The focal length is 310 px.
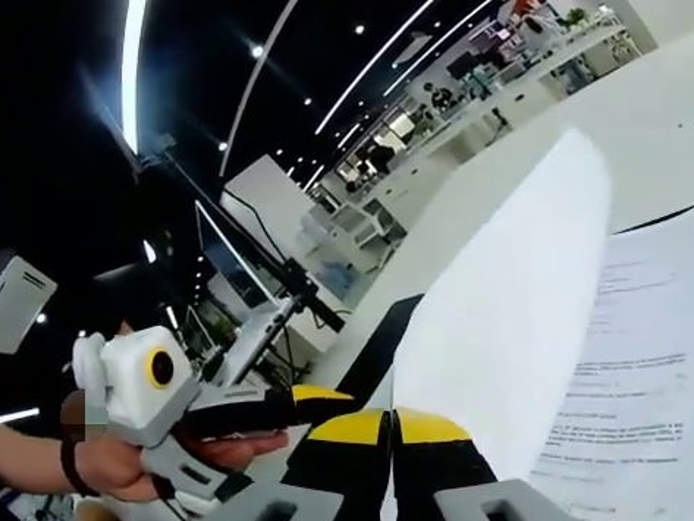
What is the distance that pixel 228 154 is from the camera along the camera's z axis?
4173 millimetres

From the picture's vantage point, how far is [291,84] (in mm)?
4060

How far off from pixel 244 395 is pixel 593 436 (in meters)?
0.240

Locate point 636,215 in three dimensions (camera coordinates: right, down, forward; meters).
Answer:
(0.268, -0.049, 0.195)

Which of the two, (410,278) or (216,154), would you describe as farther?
(216,154)

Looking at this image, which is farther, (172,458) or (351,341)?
(351,341)

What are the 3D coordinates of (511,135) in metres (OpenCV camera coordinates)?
(0.495, -0.397, 0.810)

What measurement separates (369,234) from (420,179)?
997 millimetres

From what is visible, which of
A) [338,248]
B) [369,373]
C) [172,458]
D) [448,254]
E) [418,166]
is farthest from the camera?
[338,248]

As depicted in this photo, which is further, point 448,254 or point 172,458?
point 448,254

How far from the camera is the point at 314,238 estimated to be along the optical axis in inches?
163.30

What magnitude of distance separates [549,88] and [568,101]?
156.4 centimetres

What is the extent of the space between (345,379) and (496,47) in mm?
5093

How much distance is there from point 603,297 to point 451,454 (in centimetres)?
19.2

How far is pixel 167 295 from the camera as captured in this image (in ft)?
4.998

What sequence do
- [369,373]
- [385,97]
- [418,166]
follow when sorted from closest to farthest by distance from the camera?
[369,373]
[418,166]
[385,97]

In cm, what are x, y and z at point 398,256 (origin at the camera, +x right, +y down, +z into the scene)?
(12.4, -1.1, 74.8)

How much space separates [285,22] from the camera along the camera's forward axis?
232.3 cm

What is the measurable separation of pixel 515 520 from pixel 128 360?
0.204 m

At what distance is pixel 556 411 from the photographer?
138 mm

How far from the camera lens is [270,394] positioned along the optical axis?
221mm

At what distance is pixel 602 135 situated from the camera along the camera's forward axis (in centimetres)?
34.5

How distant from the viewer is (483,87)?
4.329 meters
